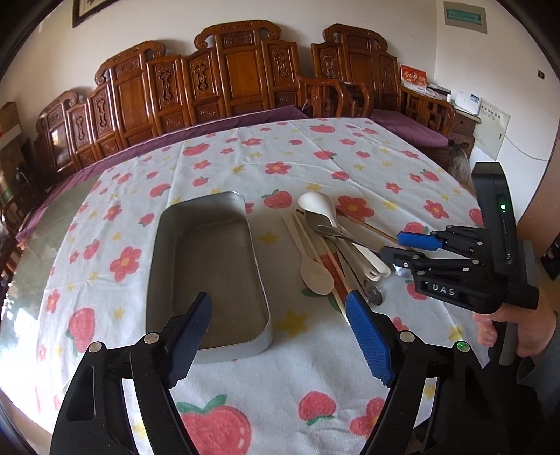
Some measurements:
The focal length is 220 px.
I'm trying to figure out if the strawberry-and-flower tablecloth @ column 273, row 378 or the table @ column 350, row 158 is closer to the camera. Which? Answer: the strawberry-and-flower tablecloth
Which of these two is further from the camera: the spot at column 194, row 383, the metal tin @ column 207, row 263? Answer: the metal tin @ column 207, row 263
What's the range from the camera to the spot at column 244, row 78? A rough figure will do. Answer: 101 cm
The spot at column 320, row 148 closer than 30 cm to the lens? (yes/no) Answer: no
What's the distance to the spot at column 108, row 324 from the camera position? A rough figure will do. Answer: 21 cm
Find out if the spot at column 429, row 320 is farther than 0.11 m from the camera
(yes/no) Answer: yes
